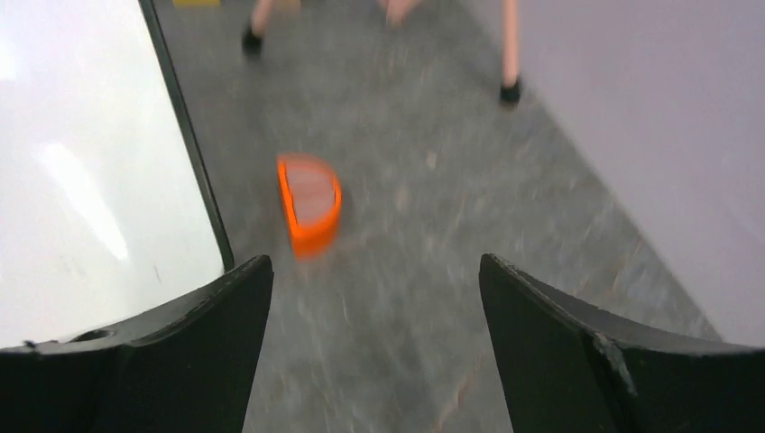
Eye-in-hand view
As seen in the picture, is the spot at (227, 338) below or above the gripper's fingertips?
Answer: below
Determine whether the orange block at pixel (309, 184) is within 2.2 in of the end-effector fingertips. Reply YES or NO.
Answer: NO
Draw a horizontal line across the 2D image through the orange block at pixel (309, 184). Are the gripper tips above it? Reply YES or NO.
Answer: NO
